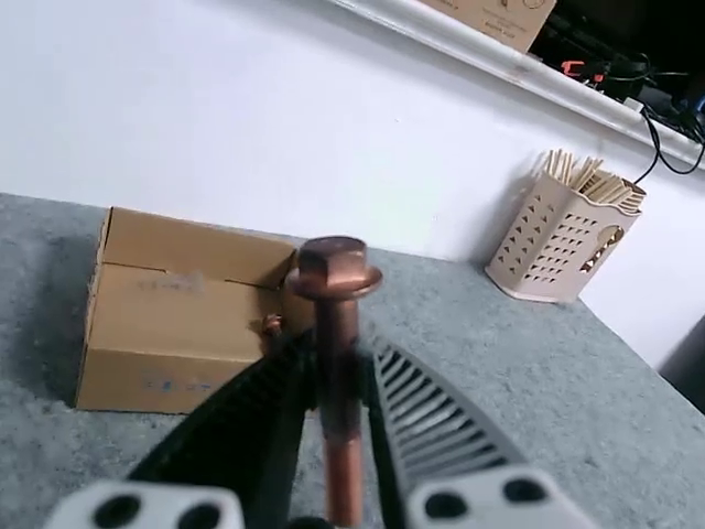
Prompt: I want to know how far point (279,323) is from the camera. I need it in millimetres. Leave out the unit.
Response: 388

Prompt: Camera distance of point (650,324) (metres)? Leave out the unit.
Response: 0.91

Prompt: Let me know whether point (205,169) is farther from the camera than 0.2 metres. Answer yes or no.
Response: yes

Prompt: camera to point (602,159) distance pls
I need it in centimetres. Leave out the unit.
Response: 67

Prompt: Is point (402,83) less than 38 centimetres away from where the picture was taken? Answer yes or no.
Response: no

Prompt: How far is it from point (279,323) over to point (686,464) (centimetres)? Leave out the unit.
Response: 41

